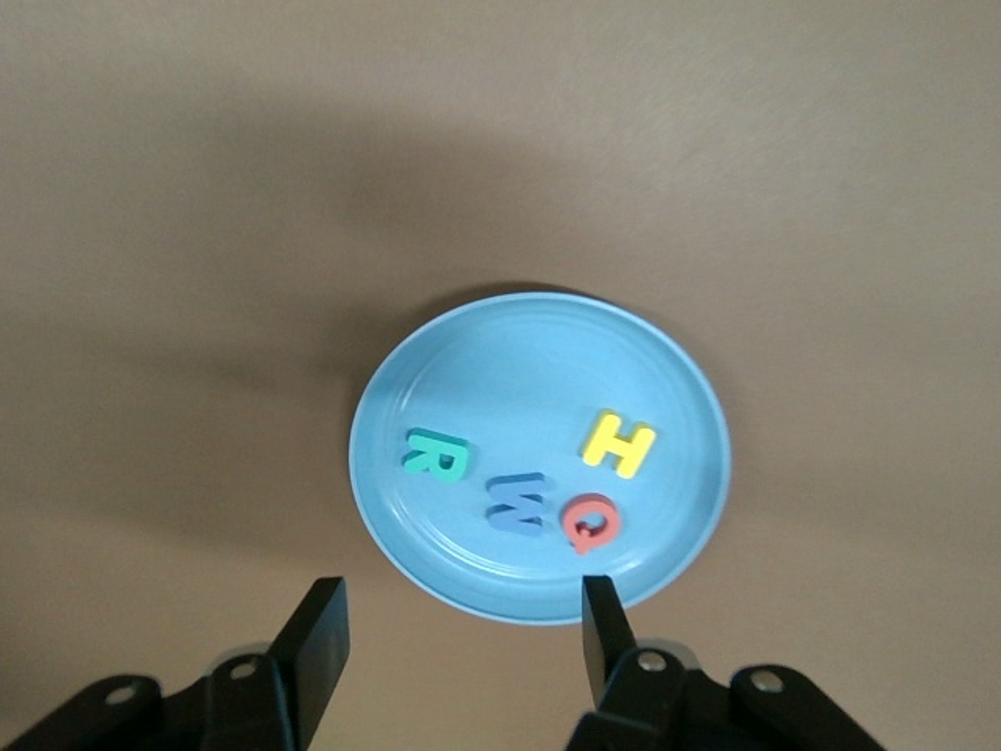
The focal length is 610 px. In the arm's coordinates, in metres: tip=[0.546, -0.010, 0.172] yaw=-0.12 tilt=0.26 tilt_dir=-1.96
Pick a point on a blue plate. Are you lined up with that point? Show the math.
Blue plate: at (516, 376)
Spot straight below the gripper: (501, 379)
Error right in the image: about 0.008 m
Error up in the image: about 0.001 m
Image right, in the arm's axes = (cos(yaw), sin(yaw)) = (cos(-0.12), sin(-0.12)) = (0.993, -0.120)
Image up, in the arm's axes = (-sin(yaw), cos(yaw)) = (0.120, 0.993)
Move = error right * image right + error up * image up = 0.008 * (0.993, -0.120) + 0.001 * (0.120, 0.993) = (0.008, 0.000) m
Target = tip + move = (0.546, -0.010) + (0.008, 0.000) = (0.554, -0.010) m
Distance to move = sqrt(0.008^2 + 0.000^2) = 0.008 m
Lined up (within 0.02 m)? 0.008 < 0.02, so yes
